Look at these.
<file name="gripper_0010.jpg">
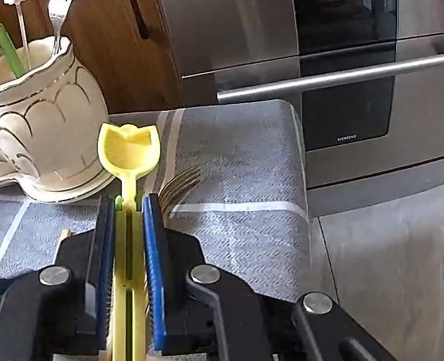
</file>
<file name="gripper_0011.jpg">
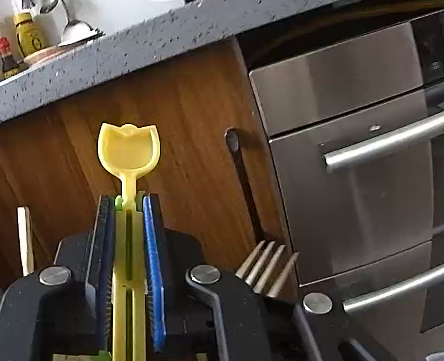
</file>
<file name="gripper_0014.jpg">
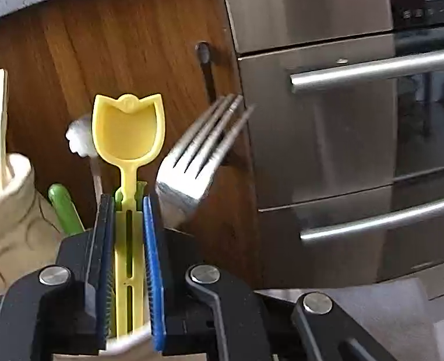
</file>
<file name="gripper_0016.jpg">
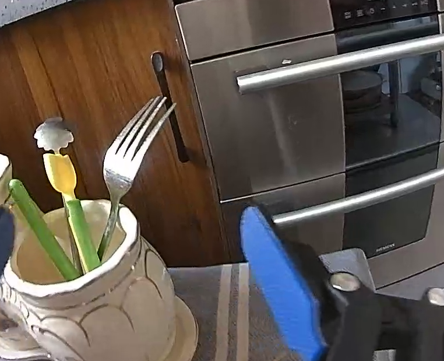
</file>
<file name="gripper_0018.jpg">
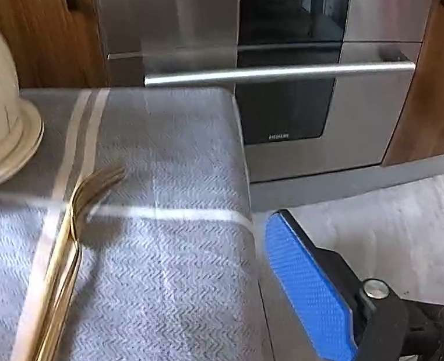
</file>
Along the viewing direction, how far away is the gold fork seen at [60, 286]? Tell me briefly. Roughly 163 millimeters.
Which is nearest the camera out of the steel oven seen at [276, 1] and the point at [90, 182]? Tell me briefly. the point at [90, 182]
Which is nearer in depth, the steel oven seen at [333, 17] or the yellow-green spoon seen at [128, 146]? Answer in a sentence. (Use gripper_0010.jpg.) The yellow-green spoon sits closer.
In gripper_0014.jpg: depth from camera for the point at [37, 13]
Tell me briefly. Somewhere near 354 millimeters.
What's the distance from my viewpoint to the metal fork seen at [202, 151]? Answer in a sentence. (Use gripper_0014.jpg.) Its depth is about 151 millimeters.
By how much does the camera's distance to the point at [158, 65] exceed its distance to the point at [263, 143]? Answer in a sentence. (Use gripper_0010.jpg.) My estimate is 251 millimeters.
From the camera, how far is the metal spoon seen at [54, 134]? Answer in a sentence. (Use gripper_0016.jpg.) It's about 211 millimeters away.
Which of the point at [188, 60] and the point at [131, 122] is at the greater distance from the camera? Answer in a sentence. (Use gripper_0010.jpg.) The point at [188, 60] is farther.
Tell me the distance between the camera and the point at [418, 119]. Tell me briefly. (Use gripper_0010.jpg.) Roughly 673 millimeters.
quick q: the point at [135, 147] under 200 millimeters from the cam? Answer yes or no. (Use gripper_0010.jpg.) yes
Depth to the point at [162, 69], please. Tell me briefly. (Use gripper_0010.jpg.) Roughly 554 millimeters from the viewpoint.
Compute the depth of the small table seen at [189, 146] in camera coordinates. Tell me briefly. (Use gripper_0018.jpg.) 242 millimeters from the camera.
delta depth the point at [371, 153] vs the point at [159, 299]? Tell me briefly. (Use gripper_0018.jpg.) 621 millimeters behind.
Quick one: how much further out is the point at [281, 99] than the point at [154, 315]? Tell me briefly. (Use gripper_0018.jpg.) About 458 millimeters further away.
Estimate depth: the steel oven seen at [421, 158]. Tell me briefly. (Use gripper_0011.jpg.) Approximately 397 millimeters.
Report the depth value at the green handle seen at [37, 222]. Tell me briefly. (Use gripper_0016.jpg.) 193 millimeters from the camera.
